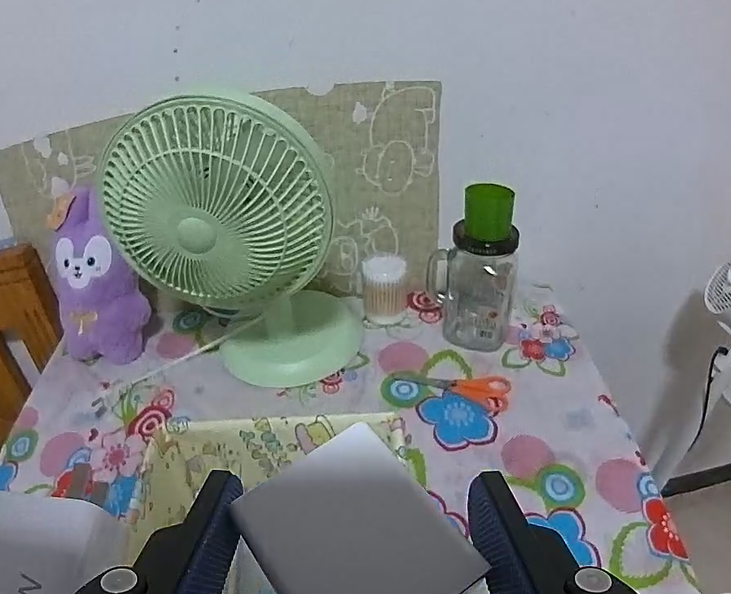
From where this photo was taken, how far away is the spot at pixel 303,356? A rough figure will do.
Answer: 22 inches.
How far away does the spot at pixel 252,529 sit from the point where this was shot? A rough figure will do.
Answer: 4 inches.
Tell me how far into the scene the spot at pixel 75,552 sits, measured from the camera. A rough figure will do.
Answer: 4 inches.
